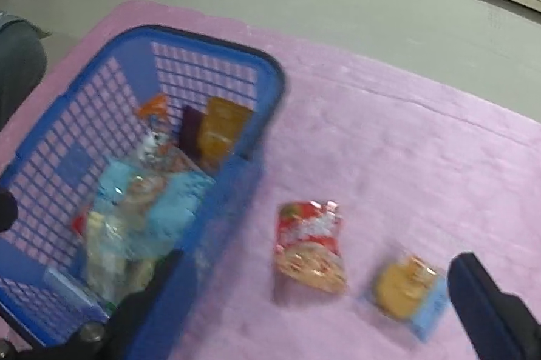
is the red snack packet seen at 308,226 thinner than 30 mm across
No.
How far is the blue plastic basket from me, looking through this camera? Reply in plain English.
Along the camera's viewing axis, the blue plastic basket is 279 mm out.
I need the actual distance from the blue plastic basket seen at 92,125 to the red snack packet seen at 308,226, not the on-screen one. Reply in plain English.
The straight-line distance between the blue plastic basket seen at 92,125 and the red snack packet seen at 308,226 is 213 mm.
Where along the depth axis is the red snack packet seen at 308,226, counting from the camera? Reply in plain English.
The red snack packet seen at 308,226 lies at roughly 318 mm from the camera.
